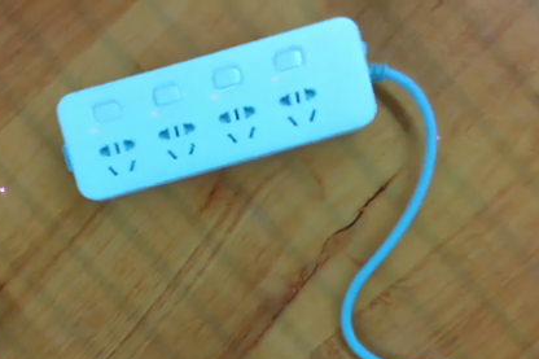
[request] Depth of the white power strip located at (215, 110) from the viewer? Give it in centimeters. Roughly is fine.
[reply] Estimated at 40 cm.
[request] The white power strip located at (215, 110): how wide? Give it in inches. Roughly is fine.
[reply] I'd put it at 3 in.
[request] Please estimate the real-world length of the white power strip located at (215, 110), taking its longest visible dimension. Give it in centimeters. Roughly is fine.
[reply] I'd guess 21 cm.
